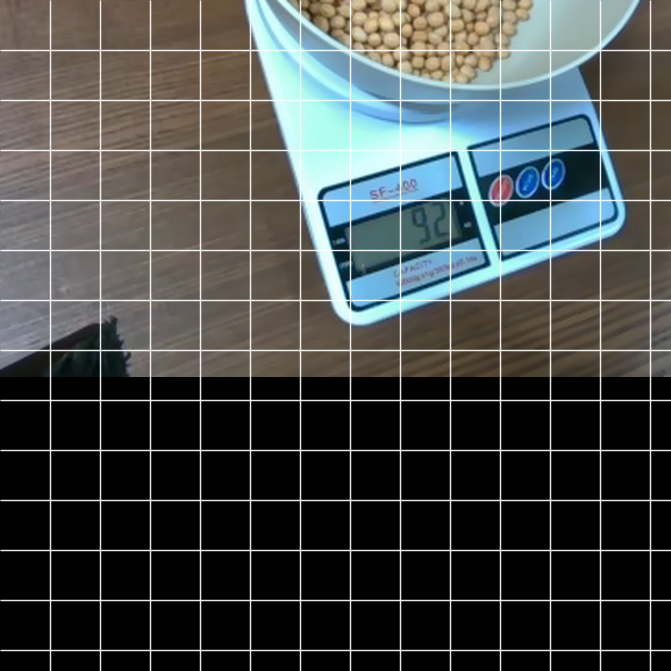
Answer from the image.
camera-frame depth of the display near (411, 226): 27 cm
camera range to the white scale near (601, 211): 28 cm
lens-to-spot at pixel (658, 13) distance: 32 cm
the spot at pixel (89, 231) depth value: 27 cm
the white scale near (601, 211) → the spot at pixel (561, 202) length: 2 cm
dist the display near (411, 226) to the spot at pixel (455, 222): 2 cm
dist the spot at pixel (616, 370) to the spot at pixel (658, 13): 20 cm
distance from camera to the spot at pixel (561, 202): 28 cm
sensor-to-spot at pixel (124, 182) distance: 28 cm
